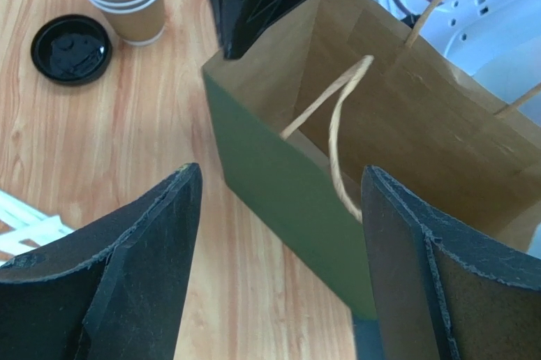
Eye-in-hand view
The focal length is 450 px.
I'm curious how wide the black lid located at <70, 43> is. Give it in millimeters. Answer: 93mm
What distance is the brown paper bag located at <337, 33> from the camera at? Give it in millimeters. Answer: 364mm
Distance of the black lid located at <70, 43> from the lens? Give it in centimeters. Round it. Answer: 55cm
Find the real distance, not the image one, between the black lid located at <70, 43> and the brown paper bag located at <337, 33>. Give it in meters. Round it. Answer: 0.36m
